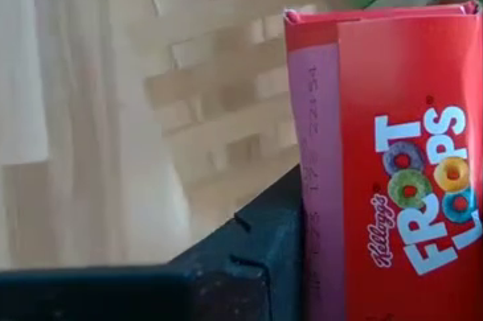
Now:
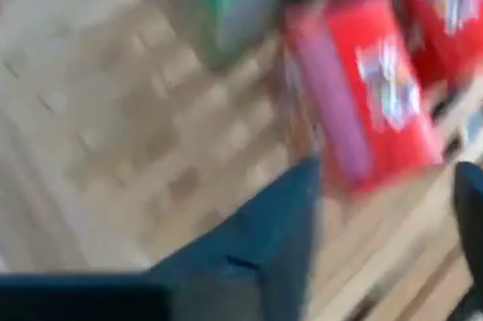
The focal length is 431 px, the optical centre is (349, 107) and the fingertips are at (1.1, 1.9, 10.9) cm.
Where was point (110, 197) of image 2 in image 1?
[177, 128]
